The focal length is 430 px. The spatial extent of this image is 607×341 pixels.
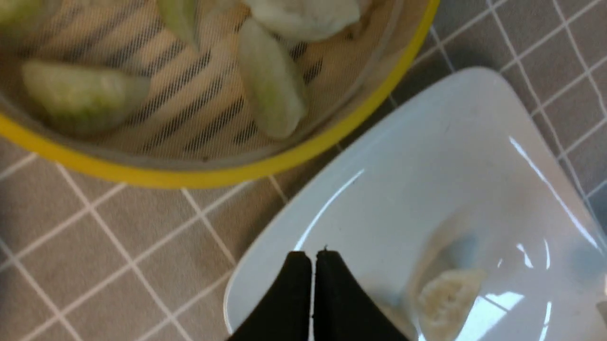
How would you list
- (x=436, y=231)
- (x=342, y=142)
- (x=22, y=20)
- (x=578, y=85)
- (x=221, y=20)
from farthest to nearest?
(x=578, y=85), (x=436, y=231), (x=342, y=142), (x=221, y=20), (x=22, y=20)

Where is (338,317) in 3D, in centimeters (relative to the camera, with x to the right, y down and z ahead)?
(0.6, 2.7, 8.2)

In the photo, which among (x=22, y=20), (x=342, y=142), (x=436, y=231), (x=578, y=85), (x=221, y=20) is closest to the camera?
(x=22, y=20)

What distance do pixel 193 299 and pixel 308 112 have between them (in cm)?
13.2

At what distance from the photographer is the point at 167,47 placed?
0.721ft

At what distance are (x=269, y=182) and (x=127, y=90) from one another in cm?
9.8

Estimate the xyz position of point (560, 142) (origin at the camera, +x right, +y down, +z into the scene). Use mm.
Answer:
(188, -24, 317)

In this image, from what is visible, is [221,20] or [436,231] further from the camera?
[436,231]

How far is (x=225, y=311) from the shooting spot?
25.3 centimetres

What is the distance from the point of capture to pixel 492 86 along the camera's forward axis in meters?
0.278

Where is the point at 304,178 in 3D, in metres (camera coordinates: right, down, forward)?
(-0.001, 0.002, 0.270)

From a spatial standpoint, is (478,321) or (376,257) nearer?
(376,257)

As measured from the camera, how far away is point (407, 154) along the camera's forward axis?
28.3 cm

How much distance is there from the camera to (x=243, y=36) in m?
0.222

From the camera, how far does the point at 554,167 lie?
0.302 m

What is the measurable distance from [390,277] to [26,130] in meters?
0.222

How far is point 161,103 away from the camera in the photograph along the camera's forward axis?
0.727ft

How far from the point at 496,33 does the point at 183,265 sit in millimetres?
261

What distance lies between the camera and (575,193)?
304mm

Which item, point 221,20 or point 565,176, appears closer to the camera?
point 221,20

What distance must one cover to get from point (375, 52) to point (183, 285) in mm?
177

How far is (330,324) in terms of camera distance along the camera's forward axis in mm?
84

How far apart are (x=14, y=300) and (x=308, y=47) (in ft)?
0.703
